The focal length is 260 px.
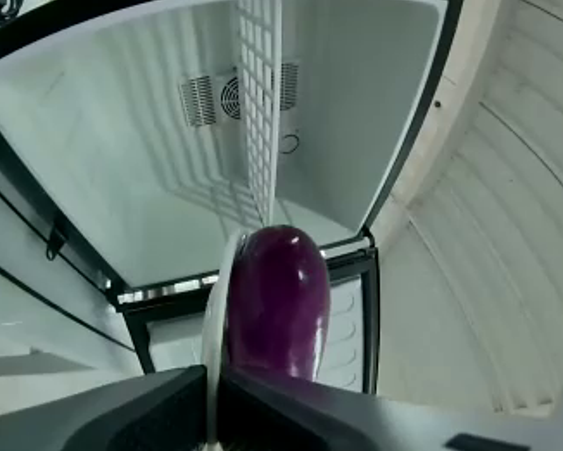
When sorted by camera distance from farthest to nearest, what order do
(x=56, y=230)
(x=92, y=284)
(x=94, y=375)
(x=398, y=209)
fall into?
(x=398, y=209) > (x=94, y=375) > (x=92, y=284) > (x=56, y=230)

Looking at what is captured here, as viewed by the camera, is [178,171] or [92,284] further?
[178,171]

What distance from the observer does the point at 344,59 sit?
0.358 m

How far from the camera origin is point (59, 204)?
218mm

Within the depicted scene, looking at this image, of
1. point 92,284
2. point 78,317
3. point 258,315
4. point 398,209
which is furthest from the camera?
point 398,209

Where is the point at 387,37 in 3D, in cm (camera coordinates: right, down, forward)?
(13.4, -21.6, 27.7)

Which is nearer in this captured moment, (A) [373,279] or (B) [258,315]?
(B) [258,315]

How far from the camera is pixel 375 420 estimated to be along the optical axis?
0.062 metres

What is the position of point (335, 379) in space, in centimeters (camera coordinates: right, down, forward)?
(12.8, 31.9, 51.6)

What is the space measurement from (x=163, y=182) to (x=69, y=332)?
1.147 feet

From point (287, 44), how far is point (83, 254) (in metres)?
0.470

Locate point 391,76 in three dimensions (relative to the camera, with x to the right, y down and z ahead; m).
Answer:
(0.141, -0.179, 0.306)

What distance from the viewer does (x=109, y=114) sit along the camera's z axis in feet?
1.153

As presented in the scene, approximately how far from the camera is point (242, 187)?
545 mm

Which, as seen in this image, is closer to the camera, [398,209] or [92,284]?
[92,284]

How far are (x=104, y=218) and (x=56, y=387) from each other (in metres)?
0.495

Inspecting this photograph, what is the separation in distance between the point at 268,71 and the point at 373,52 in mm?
146

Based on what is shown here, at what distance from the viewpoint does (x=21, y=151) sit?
0.525 feet

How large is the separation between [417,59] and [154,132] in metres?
0.405

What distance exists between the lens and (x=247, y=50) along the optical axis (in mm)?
311

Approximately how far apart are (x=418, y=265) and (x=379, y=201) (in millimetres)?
2724

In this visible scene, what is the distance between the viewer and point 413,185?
7.790 ft

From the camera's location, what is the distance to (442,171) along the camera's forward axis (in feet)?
7.300
